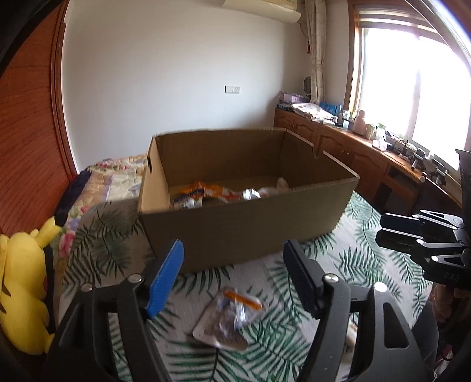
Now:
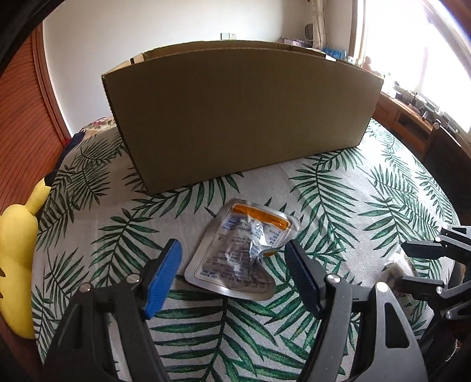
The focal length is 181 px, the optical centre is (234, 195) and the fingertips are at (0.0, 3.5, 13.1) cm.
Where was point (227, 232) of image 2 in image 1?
[221, 310]
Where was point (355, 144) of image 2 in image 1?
[330, 229]
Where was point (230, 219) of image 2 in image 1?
[223, 301]
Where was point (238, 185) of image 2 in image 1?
[230, 275]
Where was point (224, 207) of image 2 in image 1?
[219, 291]
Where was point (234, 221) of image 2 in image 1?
[225, 303]
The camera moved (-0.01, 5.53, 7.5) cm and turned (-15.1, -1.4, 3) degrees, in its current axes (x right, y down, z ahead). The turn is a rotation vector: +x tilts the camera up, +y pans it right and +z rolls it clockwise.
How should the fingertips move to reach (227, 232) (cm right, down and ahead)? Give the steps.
Match in image 1: (221, 310)
Lens distortion: too large to triangulate
Depth ≈ 13.0 cm
Right of the camera = (x - centre x) · depth / focal length = (227 - 234) · 13.0 / 181 = -0.5 cm
Down from the camera = (y - centre y) · depth / focal length = (232 - 195) · 13.0 / 181 = 2.7 cm
From the fingertips = (right, down, depth) - fingertips = (-0.5, 2.7, 13.0) - (0.0, 3.5, 13.1) = (-0.5, -0.8, -0.1) cm
Between the fingers? yes
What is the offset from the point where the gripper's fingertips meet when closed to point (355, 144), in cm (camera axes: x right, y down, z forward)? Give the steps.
Match in image 1: (330, 229)
Lens distortion: too large to triangulate
Depth ≈ 22.3 cm
Right of the camera ≈ 18.5 cm
Down from the camera ≈ -7.8 cm
From the fingertips = (right, down, depth) - fingertips = (18.5, -7.8, 22.3) - (0.0, 3.5, 13.1) = (18.5, -11.3, 9.2) cm
Between the fingers? no
